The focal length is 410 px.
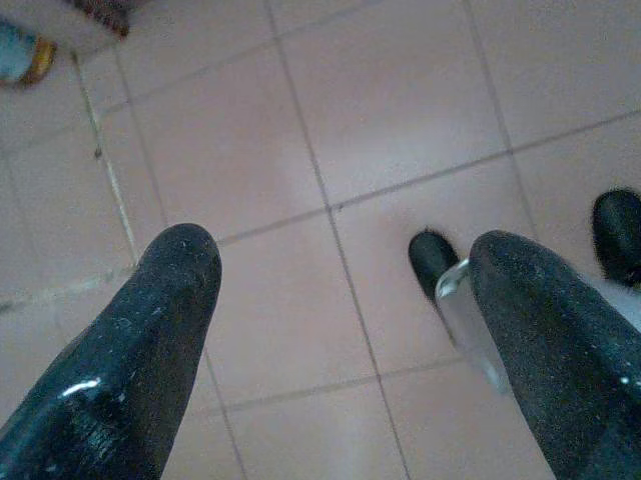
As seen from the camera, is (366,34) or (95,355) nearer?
(95,355)

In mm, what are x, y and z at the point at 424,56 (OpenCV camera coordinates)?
(149, -274, 608)

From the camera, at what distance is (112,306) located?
66 millimetres

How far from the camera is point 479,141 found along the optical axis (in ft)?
1.991

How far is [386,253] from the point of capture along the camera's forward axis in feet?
2.147

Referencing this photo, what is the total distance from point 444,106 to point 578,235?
0.894ft

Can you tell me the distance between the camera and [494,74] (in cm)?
59.3

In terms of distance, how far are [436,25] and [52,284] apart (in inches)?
32.30

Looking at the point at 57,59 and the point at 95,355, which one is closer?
the point at 95,355

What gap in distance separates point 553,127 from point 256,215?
0.471m

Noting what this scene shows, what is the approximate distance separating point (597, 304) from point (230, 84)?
69.1 centimetres

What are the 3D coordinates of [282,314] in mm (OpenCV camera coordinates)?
(-70, 129, 699)

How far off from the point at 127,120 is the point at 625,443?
80.3cm

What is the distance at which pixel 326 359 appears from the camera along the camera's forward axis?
0.692 meters

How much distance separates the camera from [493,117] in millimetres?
599

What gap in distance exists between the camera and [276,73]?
25.79 inches

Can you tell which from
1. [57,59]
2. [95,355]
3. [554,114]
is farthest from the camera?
[57,59]

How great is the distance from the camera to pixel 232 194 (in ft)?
2.275

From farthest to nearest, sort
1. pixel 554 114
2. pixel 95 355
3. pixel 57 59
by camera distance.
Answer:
pixel 57 59, pixel 554 114, pixel 95 355

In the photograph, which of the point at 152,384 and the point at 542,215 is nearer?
the point at 152,384

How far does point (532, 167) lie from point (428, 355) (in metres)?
0.330

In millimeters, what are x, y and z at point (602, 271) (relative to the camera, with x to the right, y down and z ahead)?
(404, 47, 590)

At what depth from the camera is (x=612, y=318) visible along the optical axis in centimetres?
6.5
